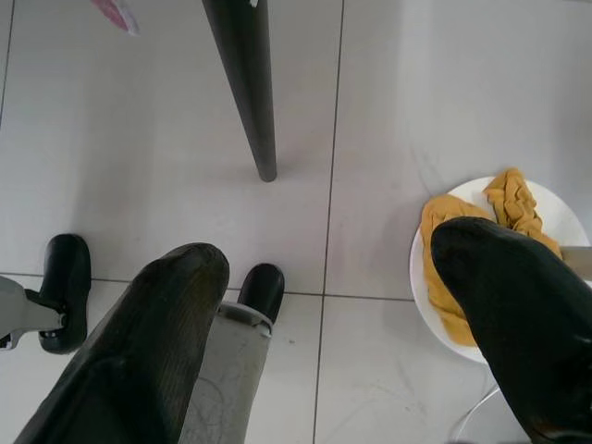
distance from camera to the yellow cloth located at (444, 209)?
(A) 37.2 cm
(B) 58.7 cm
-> (B) 58.7 cm
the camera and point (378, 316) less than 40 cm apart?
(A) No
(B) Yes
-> (A) No
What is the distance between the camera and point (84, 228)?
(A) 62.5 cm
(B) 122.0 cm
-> (A) 62.5 cm
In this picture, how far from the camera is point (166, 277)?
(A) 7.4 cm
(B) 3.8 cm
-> (A) 7.4 cm
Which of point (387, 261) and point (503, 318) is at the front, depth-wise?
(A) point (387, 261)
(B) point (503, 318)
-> (B) point (503, 318)
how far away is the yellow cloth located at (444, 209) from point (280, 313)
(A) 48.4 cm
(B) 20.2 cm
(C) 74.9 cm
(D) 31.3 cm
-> (D) 31.3 cm
